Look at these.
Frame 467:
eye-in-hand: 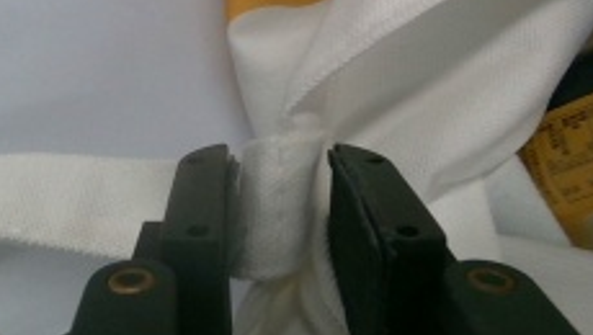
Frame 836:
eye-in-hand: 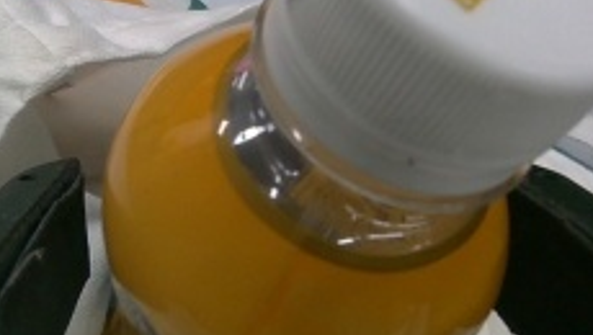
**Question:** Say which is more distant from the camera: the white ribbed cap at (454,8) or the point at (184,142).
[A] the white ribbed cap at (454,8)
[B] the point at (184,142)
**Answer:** B

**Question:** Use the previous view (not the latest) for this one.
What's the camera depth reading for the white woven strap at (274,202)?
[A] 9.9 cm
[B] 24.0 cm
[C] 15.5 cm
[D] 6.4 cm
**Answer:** A

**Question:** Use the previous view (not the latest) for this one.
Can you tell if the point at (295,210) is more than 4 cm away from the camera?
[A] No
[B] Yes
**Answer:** B

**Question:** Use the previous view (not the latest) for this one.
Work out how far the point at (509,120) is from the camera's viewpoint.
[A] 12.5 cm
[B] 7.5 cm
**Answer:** A

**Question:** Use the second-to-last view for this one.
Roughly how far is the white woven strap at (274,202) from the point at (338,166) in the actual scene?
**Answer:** 1.3 cm

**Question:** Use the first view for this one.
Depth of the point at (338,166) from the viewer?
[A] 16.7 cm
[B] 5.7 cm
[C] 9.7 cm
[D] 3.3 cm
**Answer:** C

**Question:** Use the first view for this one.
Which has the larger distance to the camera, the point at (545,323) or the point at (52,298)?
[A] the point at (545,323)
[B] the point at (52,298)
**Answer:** B

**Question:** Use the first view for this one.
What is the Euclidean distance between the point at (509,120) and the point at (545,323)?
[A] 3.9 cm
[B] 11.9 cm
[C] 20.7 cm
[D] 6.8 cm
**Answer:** D

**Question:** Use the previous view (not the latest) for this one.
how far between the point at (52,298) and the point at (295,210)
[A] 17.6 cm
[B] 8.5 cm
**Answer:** B

